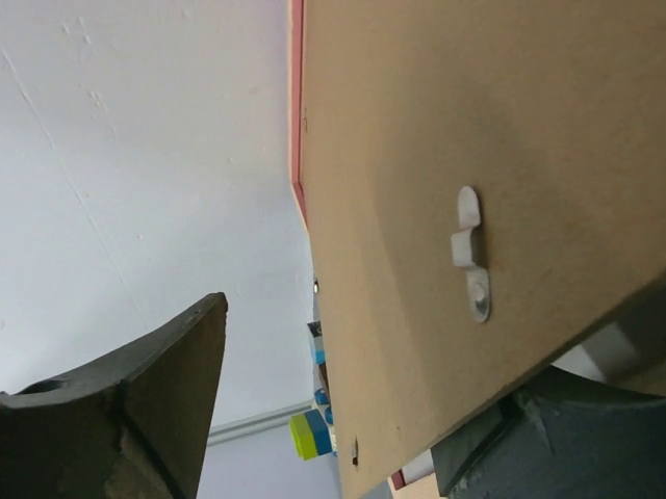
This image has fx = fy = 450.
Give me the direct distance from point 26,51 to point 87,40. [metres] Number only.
0.046
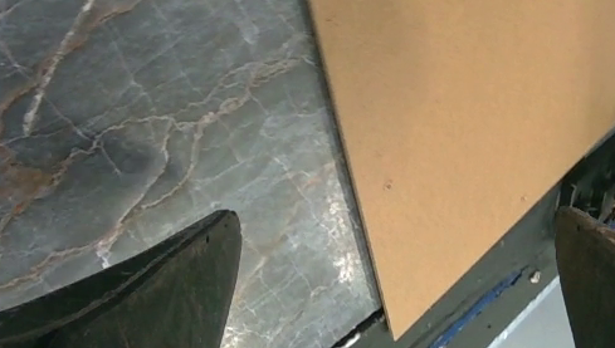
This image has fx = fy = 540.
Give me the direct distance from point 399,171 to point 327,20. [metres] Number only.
0.077
